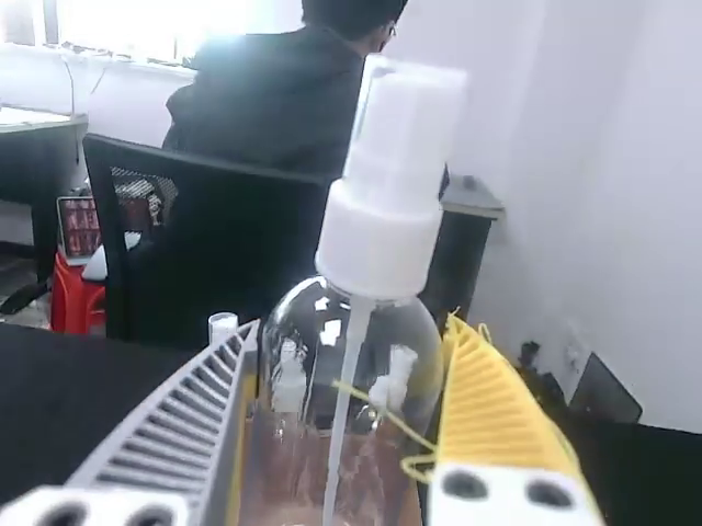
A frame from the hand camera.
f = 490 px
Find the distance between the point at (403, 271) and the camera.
Estimated at 10.5 centimeters.

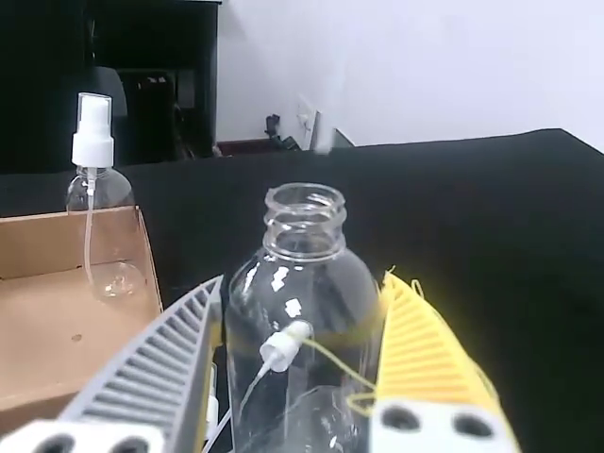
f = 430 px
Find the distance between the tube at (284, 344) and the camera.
Estimated at 11.6 centimeters.

